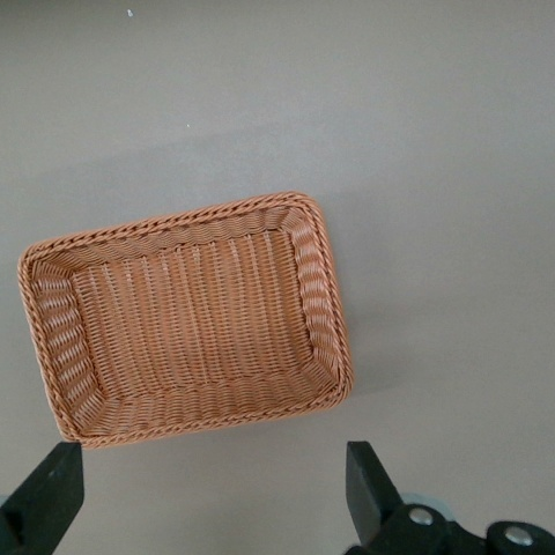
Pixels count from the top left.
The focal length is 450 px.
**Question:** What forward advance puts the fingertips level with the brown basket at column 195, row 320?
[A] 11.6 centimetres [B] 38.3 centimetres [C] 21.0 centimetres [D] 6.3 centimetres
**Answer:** [B] 38.3 centimetres

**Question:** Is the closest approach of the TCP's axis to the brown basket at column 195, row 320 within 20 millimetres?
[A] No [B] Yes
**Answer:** [A] No

